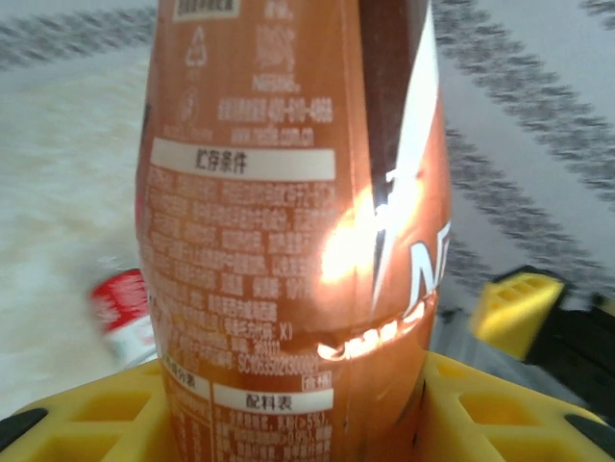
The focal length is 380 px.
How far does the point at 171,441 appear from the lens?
66 millimetres

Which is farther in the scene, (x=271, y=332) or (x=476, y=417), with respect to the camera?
(x=476, y=417)

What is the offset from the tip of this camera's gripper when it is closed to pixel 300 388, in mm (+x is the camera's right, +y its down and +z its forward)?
(-1, -13, -42)

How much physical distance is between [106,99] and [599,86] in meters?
0.69

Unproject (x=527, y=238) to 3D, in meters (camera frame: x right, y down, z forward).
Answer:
(0.365, 0.007, 0.606)

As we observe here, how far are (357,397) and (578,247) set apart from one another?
2.188 feet

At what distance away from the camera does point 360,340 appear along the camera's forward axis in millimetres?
51

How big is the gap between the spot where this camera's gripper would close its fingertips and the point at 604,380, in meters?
0.22

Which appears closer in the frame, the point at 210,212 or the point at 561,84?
the point at 210,212

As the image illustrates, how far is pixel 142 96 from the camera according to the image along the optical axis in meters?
0.63

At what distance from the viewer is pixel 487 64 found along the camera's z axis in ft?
1.69

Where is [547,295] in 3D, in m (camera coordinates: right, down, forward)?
(0.146, 0.036, 0.222)

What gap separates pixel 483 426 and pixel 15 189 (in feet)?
1.77

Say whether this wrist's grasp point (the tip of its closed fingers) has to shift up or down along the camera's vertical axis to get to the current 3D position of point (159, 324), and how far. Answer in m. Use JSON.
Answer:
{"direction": "up", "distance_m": 0.020}

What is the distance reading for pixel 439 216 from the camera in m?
0.06

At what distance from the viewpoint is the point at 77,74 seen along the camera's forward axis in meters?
0.58

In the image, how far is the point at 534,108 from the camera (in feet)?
1.68

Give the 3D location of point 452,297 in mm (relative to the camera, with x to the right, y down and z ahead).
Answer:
(295, 124, 736)

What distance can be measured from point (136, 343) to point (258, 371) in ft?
1.18

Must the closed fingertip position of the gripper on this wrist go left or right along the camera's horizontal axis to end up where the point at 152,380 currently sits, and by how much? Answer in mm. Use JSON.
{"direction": "left", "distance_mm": 30}

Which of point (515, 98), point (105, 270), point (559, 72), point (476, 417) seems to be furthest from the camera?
point (515, 98)

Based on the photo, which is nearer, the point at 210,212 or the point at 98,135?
the point at 210,212

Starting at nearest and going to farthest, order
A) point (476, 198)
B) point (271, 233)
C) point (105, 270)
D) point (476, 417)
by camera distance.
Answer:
1. point (271, 233)
2. point (476, 417)
3. point (105, 270)
4. point (476, 198)

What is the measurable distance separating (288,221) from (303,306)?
1.1 centimetres

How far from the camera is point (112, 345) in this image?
14.76 inches

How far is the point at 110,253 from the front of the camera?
18.13 inches

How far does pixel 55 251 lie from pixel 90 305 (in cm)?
7.7
